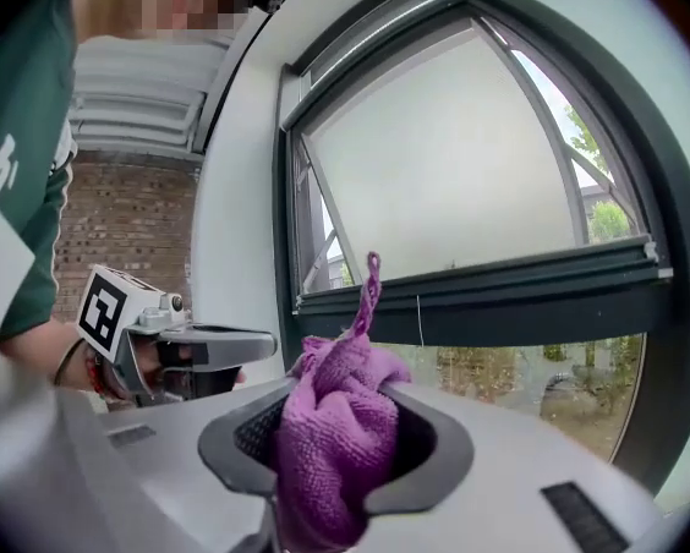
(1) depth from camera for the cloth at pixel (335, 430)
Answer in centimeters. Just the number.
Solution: 5.8
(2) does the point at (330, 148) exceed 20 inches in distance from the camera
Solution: Yes
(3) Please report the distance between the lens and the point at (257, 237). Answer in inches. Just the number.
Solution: 23.0
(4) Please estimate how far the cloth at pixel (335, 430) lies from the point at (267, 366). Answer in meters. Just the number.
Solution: 0.595
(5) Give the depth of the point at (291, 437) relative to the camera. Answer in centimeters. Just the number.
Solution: 5.8
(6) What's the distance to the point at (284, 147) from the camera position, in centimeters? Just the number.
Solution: 65.8
